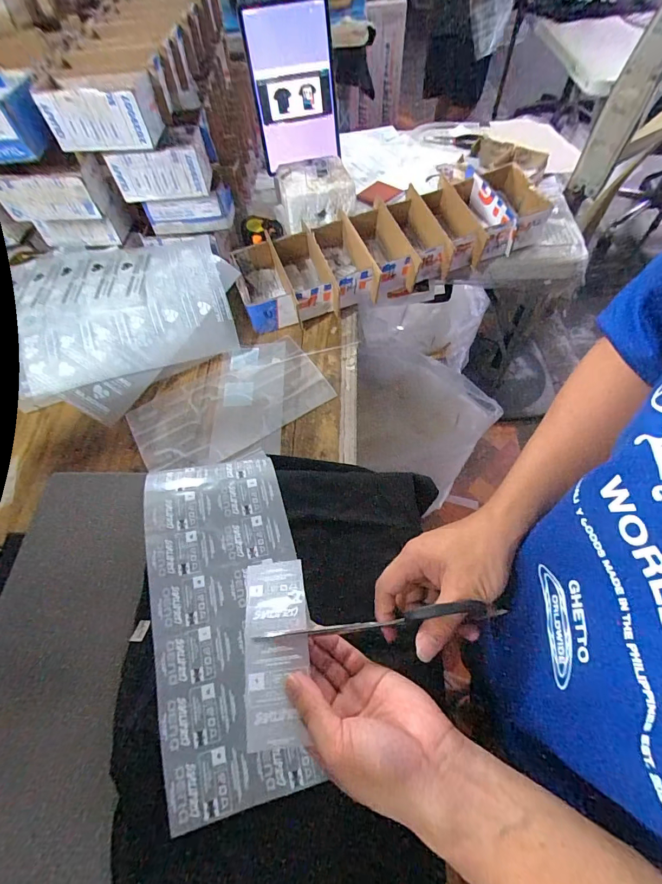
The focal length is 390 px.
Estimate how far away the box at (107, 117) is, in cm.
59.1
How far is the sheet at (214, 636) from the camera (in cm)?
40.0
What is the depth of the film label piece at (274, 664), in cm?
31.7
